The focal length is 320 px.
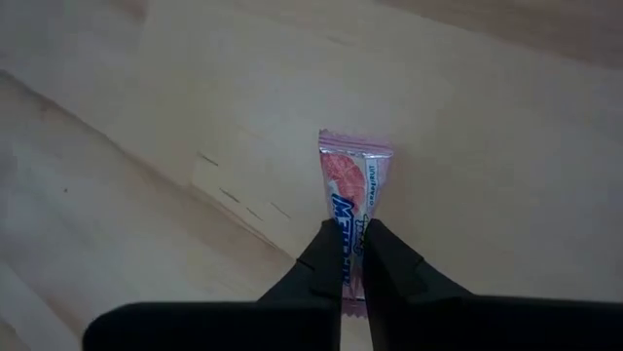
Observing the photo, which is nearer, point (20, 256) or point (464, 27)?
point (464, 27)

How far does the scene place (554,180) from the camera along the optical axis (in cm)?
10.2

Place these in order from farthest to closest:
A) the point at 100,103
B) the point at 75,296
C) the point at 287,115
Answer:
the point at 75,296, the point at 100,103, the point at 287,115

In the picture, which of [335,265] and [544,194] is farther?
[544,194]

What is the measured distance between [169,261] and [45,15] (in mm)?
187

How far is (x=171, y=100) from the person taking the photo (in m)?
0.167

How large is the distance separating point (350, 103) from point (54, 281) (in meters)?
0.244

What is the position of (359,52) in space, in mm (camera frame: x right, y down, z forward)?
(18, -50, 125)

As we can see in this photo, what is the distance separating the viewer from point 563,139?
10.0 centimetres

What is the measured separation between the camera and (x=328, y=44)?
13.1 cm

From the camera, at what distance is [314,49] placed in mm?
133

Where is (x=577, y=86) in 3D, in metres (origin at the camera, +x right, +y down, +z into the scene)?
(0.083, -0.028, 0.098)

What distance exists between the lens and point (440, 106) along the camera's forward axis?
115 millimetres

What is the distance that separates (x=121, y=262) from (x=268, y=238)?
0.109 m

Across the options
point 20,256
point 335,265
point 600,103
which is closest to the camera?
point 335,265

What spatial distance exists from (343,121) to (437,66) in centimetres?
4.0

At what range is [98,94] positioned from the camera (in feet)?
0.629

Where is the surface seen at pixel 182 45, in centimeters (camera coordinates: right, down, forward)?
(-6.7, -6.8, 16.2)

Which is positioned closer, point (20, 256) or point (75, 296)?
point (75, 296)

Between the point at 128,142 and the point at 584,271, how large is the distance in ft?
0.714

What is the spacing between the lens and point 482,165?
0.362 feet

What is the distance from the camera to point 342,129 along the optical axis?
13.0 cm

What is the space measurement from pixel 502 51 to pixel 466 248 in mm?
69
